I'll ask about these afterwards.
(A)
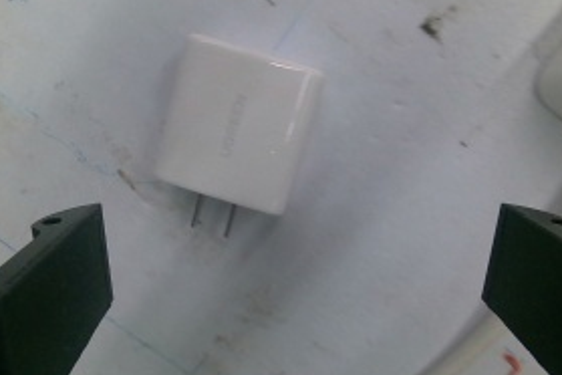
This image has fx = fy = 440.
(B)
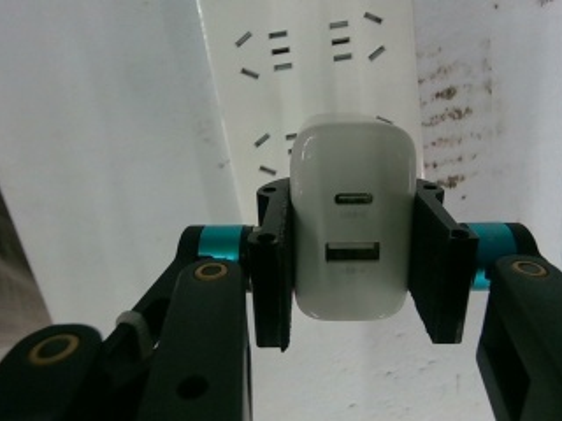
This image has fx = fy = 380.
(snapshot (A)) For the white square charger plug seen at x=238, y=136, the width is 4.5 centimeters.
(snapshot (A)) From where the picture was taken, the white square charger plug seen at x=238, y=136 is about 14.0 centimeters away.
